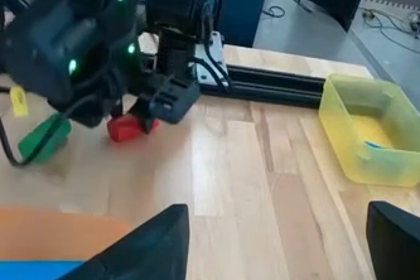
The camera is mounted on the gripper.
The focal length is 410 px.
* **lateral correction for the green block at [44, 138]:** left
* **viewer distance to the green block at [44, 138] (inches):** 17.4
